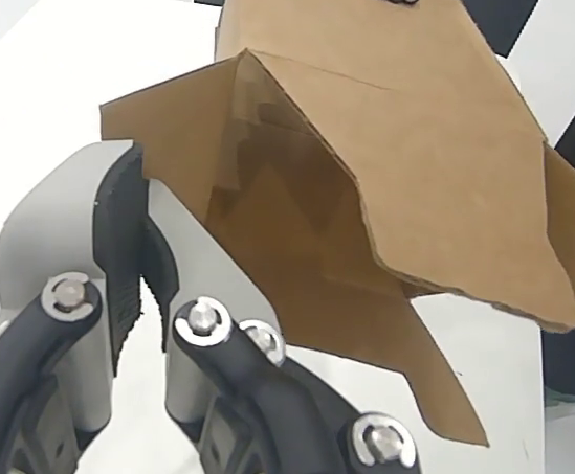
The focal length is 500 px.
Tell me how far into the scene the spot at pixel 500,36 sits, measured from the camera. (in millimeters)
1185 millimeters or so.
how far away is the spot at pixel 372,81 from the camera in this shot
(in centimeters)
Somewhere near 14.0 centimeters.
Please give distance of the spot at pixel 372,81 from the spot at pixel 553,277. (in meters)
0.062 meters or so.
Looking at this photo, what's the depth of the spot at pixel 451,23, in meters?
Its depth is about 0.173 meters.
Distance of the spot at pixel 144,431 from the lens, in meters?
0.333 meters, roughly.
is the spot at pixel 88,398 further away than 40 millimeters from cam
yes
